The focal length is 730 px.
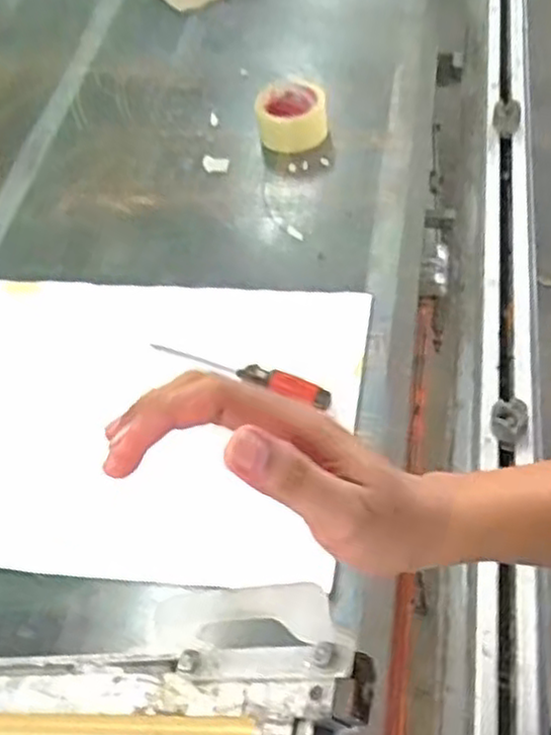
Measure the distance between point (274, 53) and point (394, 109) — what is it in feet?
0.832

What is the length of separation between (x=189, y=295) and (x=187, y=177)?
0.230 m

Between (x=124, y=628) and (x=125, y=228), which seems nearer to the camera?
(x=124, y=628)

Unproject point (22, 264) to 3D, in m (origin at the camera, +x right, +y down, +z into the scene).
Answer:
(-0.319, -0.128, 0.989)

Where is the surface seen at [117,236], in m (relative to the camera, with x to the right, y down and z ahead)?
(-0.204, -0.170, 1.012)

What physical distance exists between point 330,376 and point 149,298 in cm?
25.7

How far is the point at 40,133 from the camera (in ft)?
3.838

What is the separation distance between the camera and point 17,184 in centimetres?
108.2

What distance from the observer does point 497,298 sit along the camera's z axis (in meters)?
0.822

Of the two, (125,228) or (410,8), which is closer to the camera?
(125,228)

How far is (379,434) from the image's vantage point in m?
0.764

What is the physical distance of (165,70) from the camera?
121.4cm

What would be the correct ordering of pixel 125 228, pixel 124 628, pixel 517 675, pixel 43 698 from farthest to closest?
pixel 125 228, pixel 124 628, pixel 517 675, pixel 43 698

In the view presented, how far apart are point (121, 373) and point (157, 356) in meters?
0.044

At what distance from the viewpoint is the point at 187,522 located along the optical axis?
0.713 m

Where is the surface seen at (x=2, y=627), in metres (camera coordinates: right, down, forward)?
(-0.258, 0.248, 0.701)

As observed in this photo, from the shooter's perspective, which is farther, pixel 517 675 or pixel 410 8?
pixel 410 8

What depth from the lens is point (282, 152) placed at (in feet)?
3.456

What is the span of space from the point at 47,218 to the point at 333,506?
2.797ft

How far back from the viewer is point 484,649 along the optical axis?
0.585 metres

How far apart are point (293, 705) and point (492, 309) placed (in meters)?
0.552

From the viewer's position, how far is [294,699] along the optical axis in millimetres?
374

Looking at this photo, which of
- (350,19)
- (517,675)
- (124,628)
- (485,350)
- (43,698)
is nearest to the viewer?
(43,698)
